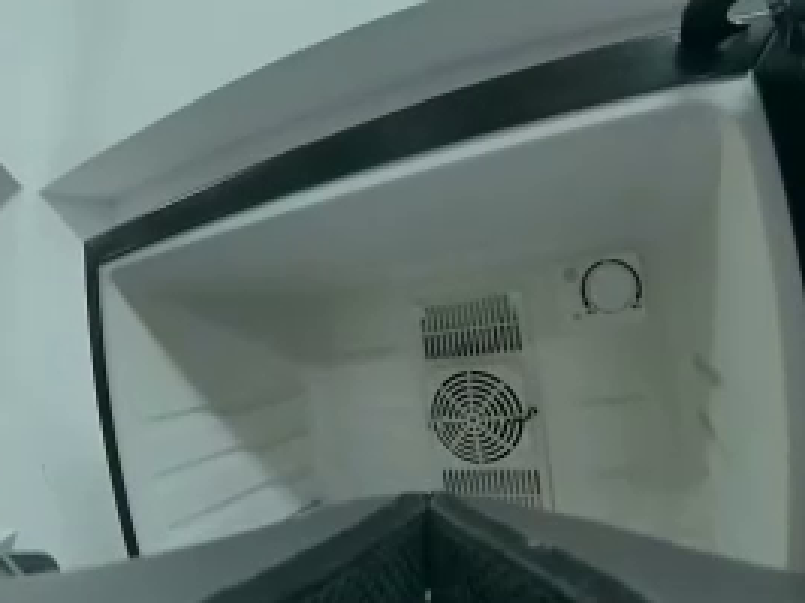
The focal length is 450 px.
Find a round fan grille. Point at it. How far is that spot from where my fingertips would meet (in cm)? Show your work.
Where the fingertips would meet: pixel (404, 490), depth ≈ 10.7 cm
Round fan grille: pixel (480, 414), depth ≈ 36.7 cm
Ahead = object depth - fingertip depth = 36.7 - 10.7 = 26.0 cm
Right of the fingertips ≈ 4.7 cm
Down from the fingertips ≈ 6.1 cm
Straight-line distance = sqrt(ahead^2 + right^2 + down^2) = sqrt(26.0^2 + 4.7^2 + 6.1^2) = 27.1 cm
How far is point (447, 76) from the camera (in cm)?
55.6
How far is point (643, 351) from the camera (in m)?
0.316
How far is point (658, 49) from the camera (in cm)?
13.3
